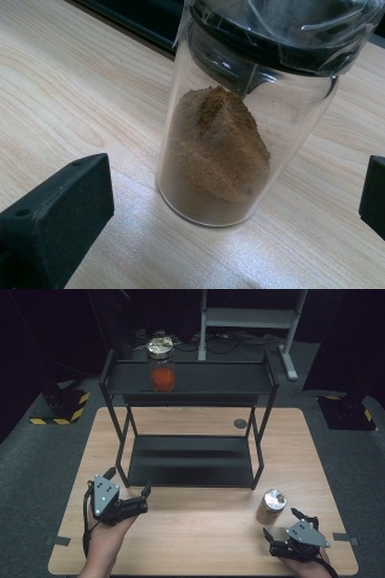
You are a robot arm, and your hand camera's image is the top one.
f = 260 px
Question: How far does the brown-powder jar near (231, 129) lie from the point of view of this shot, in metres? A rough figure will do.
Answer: Approx. 0.05 m

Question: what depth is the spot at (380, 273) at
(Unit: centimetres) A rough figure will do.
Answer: Approx. 7 cm

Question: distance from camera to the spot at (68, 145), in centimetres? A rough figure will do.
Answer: Approx. 8 cm

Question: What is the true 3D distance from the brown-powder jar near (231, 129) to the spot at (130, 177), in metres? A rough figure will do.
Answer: Approx. 0.04 m

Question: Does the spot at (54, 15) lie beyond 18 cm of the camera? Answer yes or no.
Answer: No

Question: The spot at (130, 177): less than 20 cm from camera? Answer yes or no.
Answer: Yes

